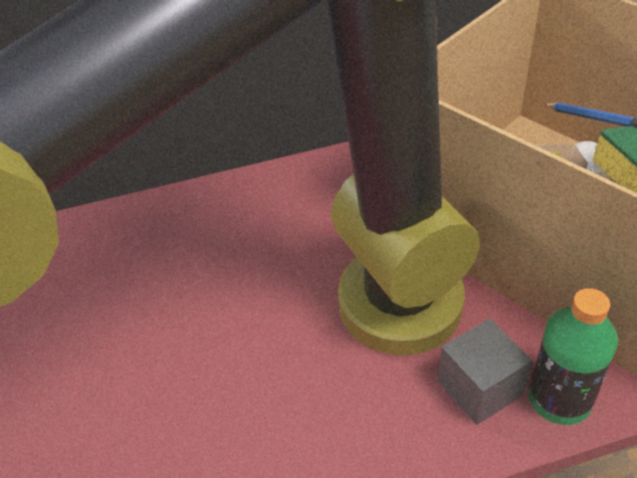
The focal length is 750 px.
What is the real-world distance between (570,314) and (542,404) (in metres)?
0.120

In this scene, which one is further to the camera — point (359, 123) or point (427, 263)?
point (427, 263)

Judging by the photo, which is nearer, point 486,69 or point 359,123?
point 359,123

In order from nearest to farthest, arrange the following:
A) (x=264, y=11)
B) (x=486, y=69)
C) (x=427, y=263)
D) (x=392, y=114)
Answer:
(x=264, y=11) → (x=392, y=114) → (x=427, y=263) → (x=486, y=69)

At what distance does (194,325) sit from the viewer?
2.841 feet

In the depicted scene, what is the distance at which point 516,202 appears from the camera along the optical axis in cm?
76.9

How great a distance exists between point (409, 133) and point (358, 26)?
111 mm

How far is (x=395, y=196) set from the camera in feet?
2.230

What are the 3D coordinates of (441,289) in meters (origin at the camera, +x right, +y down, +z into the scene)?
(0.126, 0.052, 0.773)

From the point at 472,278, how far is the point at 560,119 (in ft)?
1.003

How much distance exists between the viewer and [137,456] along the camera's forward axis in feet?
2.477

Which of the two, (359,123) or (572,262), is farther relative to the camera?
(572,262)

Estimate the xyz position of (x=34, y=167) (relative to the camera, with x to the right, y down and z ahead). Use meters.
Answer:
(-0.158, -0.040, 0.419)

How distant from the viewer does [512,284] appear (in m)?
0.848

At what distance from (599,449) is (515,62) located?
0.510 meters

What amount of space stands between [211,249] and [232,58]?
0.501 meters

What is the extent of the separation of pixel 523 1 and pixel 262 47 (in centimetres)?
43.8

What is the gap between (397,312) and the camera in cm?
80.9

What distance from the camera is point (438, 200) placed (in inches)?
28.17

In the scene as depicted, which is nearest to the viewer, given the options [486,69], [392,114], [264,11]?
[264,11]

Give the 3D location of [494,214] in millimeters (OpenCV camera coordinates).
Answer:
(187, -26, 803)

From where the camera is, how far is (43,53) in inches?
16.39

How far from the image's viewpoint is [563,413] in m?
0.738
